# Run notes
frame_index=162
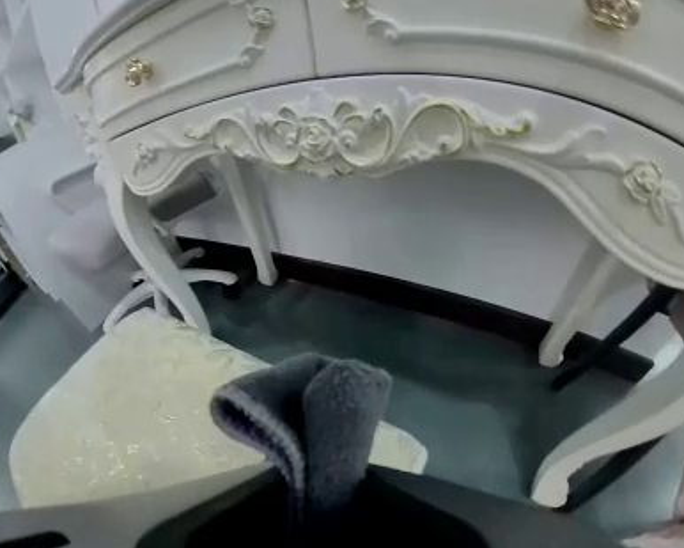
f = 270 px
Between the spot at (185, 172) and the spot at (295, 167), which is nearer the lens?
the spot at (295, 167)
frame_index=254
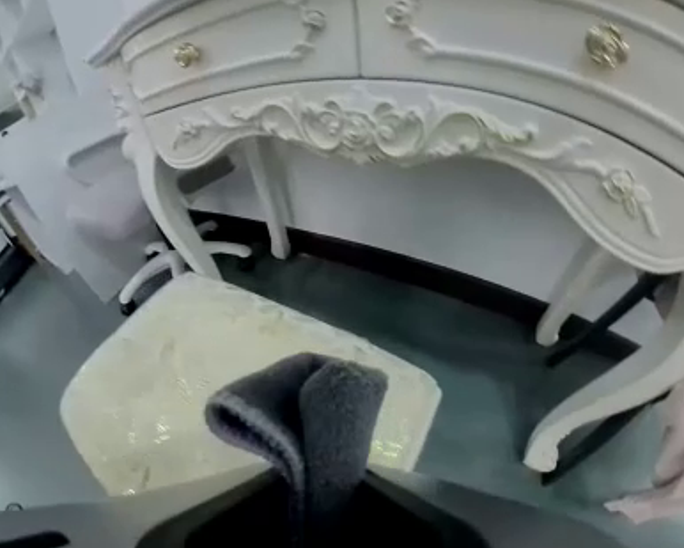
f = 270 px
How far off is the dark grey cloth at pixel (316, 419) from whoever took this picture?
roughly 0.078 metres
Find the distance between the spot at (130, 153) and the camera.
roughly 0.451 metres
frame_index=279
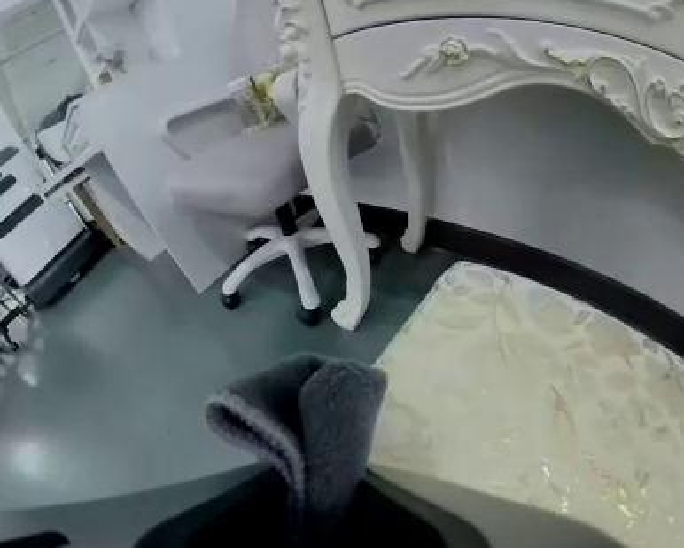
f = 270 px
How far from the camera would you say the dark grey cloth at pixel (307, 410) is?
roughly 0.078 metres
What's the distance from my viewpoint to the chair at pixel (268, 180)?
roughly 0.474 metres
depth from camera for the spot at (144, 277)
roughly 1.157 metres
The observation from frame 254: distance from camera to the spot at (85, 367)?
roughly 0.205 metres
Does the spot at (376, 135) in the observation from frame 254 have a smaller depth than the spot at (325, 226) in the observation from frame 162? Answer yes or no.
yes
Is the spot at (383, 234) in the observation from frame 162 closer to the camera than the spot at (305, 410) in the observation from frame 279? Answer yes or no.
no
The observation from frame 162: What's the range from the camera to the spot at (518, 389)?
roughly 0.589 metres
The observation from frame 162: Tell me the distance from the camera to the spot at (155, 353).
roughly 0.202 metres
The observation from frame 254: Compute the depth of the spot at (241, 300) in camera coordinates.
roughly 0.271 metres
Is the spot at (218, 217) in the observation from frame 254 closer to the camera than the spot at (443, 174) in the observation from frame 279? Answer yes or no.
no
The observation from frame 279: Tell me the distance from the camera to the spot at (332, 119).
roughly 0.369 metres
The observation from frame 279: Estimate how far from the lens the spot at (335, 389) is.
roughly 0.079 metres
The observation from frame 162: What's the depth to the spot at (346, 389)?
roughly 0.086 metres
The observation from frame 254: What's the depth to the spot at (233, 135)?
roughly 0.336 metres
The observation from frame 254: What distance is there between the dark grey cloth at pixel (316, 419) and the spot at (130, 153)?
roughly 0.645 metres
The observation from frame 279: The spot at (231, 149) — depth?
roughly 0.655 metres
